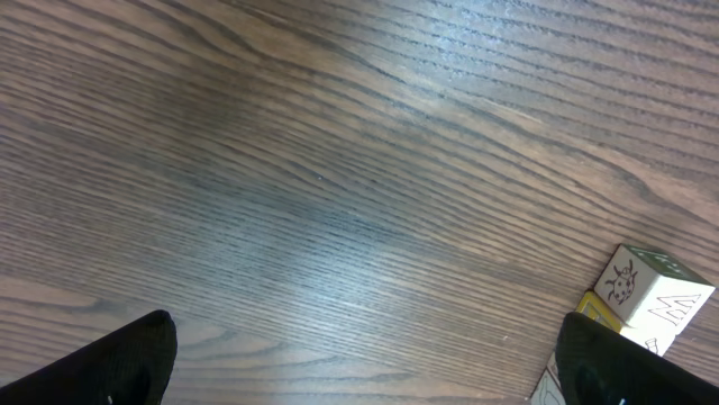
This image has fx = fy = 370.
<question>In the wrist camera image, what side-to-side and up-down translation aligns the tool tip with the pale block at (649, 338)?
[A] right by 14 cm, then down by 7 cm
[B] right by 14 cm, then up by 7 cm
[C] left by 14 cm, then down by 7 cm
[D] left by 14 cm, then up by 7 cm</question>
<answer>A</answer>
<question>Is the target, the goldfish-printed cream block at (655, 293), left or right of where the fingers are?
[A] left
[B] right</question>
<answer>B</answer>
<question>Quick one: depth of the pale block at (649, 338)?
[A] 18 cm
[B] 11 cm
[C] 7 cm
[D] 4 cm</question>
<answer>A</answer>
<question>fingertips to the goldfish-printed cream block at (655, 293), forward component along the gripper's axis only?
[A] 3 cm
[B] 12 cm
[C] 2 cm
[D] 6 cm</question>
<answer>D</answer>
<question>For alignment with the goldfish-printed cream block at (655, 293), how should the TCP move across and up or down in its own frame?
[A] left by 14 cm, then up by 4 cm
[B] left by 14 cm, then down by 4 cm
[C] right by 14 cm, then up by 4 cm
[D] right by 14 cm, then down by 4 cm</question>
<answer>D</answer>
